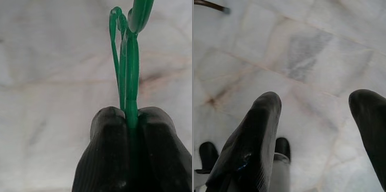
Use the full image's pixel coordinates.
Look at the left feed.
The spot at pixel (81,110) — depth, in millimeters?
The depth is 649 mm.
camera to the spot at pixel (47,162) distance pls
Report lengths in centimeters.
63.1 cm from the camera.
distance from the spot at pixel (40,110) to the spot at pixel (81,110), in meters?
About 0.125 m.
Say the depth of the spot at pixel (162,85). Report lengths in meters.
Maybe 0.654 m.
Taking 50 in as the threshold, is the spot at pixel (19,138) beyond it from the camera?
no
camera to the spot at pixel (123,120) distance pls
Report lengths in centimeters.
7.6 cm or so.
